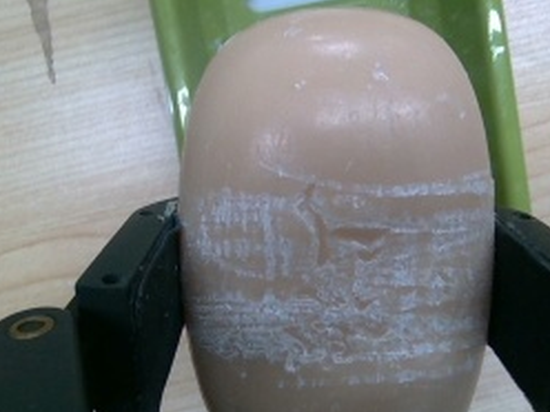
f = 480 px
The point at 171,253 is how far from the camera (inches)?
About 3.3 in
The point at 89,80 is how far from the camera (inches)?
About 6.7 in
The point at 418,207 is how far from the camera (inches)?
About 2.8 in
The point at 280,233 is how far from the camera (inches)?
About 2.9 in
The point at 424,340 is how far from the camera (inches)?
About 2.9 in
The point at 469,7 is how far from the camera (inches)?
About 5.3 in
